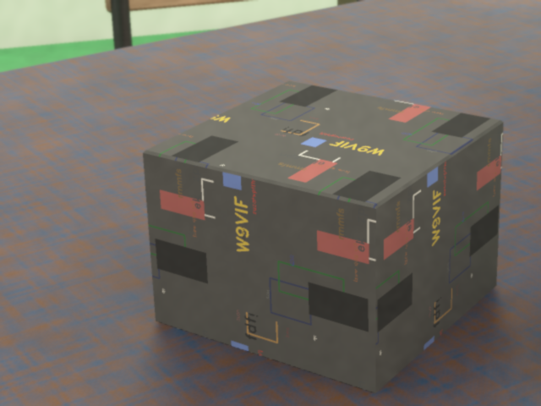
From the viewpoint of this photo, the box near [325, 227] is 369 mm away.
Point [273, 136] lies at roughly 409 mm from the camera.
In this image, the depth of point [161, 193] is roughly 403 mm.
